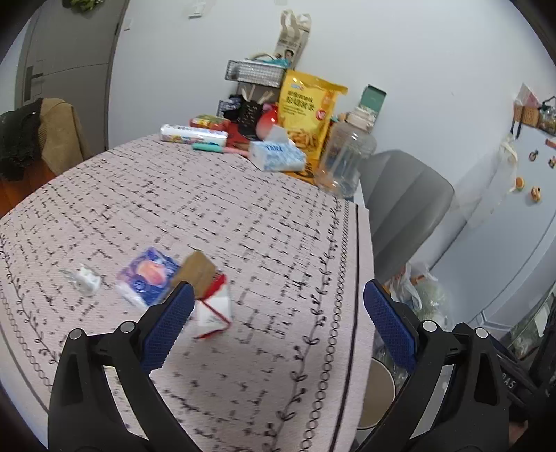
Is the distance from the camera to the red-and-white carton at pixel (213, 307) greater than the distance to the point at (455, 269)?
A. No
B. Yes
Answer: A
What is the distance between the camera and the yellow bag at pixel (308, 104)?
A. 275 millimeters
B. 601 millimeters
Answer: B
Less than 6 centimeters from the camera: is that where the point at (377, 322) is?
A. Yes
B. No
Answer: B
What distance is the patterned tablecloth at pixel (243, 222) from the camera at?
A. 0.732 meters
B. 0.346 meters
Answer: B
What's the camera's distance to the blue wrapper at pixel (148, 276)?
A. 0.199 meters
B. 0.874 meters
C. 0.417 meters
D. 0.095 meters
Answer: A
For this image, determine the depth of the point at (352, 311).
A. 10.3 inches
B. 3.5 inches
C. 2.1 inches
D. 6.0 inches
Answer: A
